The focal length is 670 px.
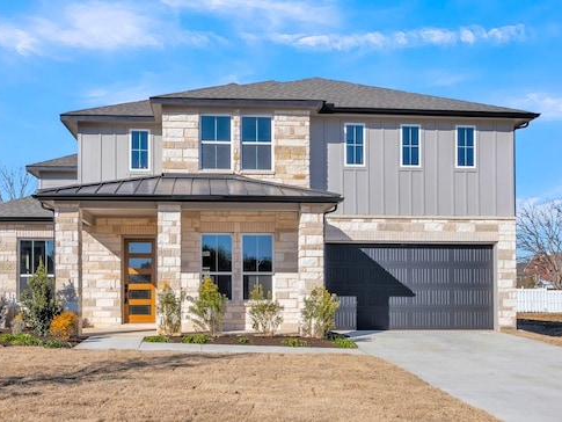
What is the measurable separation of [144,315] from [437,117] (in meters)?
9.69

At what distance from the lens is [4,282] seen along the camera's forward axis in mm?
18848

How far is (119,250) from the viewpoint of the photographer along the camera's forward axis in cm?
1778

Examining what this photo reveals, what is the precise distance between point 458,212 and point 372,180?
2.54m

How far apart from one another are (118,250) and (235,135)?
4.46 meters

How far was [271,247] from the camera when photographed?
17245mm

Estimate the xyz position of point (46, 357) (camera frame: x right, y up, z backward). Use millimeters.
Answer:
(-4163, -2609, -11645)

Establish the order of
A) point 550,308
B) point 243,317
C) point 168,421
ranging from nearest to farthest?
1. point 168,421
2. point 243,317
3. point 550,308

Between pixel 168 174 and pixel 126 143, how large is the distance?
7.48 feet

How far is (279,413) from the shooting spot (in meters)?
7.81

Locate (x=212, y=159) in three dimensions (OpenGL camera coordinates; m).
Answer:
(-1.78, 1.34, -17.26)

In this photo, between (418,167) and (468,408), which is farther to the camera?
(418,167)

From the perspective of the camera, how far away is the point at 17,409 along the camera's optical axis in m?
7.56

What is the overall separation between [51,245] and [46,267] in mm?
665

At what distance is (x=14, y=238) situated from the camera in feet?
62.2

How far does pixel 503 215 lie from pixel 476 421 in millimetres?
11753

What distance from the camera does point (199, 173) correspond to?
17118 mm

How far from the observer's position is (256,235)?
17240 mm

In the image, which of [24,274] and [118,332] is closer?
[118,332]

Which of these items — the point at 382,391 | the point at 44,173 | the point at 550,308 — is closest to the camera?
the point at 382,391

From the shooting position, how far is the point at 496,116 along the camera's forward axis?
1845 cm

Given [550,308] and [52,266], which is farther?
[550,308]

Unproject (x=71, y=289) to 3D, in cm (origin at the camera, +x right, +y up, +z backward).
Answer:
(-470, -175, -1469)
